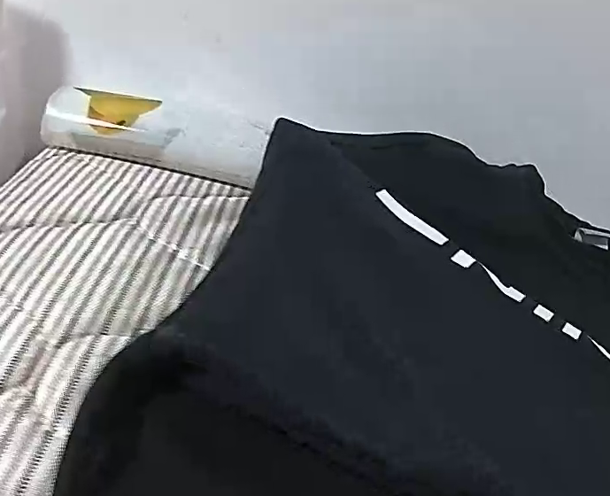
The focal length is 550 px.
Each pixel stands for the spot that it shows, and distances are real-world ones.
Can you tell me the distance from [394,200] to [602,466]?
0.720 ft

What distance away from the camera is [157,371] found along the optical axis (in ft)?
0.670

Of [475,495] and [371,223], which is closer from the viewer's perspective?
[475,495]

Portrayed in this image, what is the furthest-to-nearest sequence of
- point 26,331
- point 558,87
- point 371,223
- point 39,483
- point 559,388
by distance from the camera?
point 558,87 → point 371,223 → point 559,388 → point 26,331 → point 39,483

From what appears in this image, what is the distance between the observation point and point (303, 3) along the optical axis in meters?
0.395

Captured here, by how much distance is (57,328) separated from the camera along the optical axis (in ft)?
0.791

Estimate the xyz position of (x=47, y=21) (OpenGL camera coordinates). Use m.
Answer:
(-0.210, 0.205, -0.398)

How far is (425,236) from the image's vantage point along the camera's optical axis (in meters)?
0.363

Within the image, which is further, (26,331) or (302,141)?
(302,141)

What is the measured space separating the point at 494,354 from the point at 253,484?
0.172 m

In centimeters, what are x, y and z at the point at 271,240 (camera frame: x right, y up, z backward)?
(-1.9, 0.4, -31.1)

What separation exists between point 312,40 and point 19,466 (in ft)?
1.181

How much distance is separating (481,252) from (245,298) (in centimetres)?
19.5

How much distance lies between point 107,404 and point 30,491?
0.046 m

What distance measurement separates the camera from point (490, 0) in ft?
1.256

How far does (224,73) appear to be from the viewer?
0.422 metres

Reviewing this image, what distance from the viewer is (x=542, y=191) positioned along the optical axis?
16.69 inches

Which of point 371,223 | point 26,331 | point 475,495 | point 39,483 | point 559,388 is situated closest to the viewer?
point 39,483

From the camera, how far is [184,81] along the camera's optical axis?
42.6 centimetres

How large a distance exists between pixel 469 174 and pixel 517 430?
218 mm

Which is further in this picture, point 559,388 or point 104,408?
point 559,388

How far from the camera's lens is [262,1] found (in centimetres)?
39.4

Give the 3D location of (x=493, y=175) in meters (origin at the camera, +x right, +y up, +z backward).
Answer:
(0.149, 0.062, -0.415)
